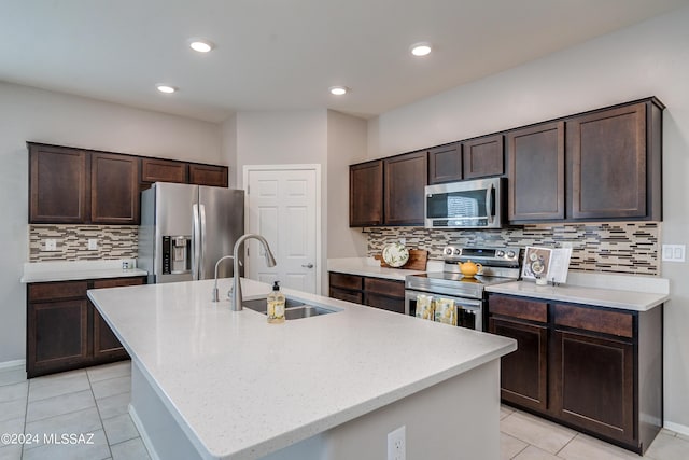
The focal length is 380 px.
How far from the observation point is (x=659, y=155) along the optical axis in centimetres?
248

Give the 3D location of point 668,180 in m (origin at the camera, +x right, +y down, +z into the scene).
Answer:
(2.12, -0.32, 2.48)

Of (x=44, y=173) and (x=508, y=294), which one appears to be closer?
(x=508, y=294)

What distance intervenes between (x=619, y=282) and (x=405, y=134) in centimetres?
257

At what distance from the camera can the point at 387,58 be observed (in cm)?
315

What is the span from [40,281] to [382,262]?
3.31m

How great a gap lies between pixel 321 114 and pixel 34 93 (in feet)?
9.41

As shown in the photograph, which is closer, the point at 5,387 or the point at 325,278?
the point at 5,387

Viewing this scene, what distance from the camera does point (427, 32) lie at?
8.96 ft

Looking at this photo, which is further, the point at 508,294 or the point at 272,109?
the point at 272,109

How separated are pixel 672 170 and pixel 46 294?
4949mm

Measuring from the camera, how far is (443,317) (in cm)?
227

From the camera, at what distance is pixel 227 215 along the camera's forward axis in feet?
13.4

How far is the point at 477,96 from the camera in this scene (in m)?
3.64

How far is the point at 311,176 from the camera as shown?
14.4 ft

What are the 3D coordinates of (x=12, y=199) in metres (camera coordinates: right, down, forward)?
(-3.17, -0.29, 3.61)

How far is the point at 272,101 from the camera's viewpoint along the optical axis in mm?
4141

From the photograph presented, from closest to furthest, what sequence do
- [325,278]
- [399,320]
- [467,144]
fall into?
[399,320] → [467,144] → [325,278]

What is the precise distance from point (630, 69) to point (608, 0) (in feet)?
1.88

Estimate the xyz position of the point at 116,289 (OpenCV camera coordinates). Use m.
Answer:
(-1.58, 0.41, 2.62)

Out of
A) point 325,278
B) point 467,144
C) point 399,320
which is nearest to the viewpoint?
point 399,320

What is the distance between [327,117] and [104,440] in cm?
355

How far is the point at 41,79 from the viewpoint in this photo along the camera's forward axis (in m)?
3.53
